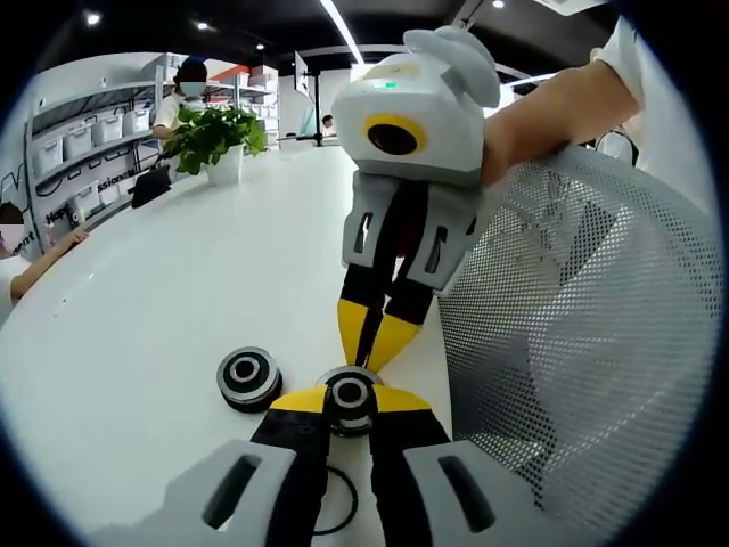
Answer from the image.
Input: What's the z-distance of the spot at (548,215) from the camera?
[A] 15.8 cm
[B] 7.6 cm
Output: A
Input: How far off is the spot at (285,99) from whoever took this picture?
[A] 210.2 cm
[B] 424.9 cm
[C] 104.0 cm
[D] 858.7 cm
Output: B
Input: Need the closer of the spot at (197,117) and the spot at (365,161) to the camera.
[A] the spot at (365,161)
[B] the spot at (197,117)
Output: A
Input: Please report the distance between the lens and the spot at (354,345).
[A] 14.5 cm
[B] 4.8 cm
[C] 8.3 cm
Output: A
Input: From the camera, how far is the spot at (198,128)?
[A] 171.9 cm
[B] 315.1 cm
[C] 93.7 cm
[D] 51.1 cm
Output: D
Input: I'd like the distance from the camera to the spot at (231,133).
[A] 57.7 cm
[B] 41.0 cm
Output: A
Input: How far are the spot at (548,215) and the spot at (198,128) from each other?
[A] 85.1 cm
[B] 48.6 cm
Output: A
